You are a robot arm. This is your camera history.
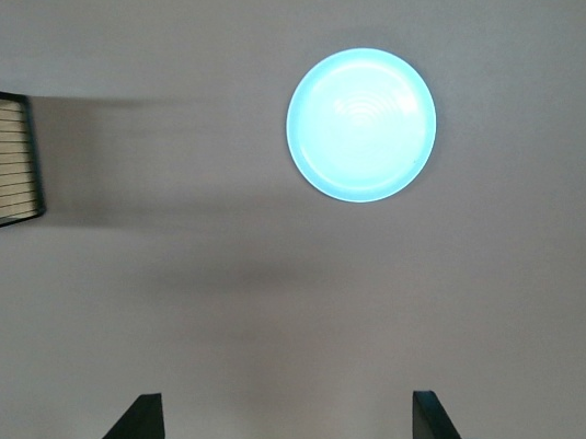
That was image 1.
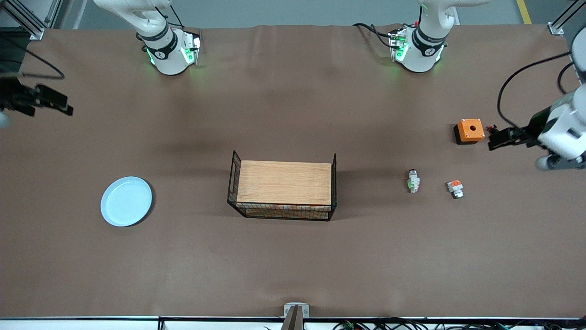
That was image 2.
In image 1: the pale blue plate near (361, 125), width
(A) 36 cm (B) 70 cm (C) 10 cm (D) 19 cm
(D) 19 cm
